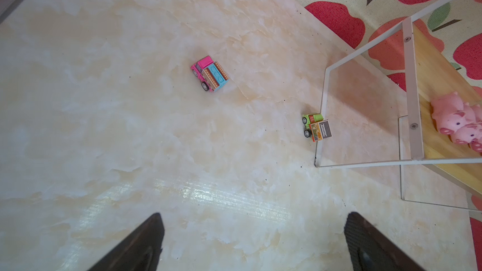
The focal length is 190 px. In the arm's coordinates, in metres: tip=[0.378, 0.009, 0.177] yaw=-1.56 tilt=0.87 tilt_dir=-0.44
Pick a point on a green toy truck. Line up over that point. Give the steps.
Green toy truck: pixel (316, 126)
Where the gripper would land: (192, 193)
Error right in the picture ≈ 0.192 m
Error up in the picture ≈ 0.094 m
Picture right, in the arm's axes = (cos(yaw), sin(yaw)) = (cos(-1.56), sin(-1.56)) = (0.011, -1.000)
Picture up, in the arm's axes = (-sin(yaw), cos(yaw)) = (1.000, 0.011)
Move = error right × picture right + error up × picture up = 0.192 × (0.011, -1.000) + 0.094 × (1.000, 0.011) = (0.096, -0.191) m
Goal = tip + move = (0.378, 0.009) + (0.096, -0.191) = (0.474, -0.182) m
Distance to move = √(0.096² + (-0.191)²) = 0.214 m
Lined up to begin with (within 0.02 m)? 0.214 ≥ 0.02, so no
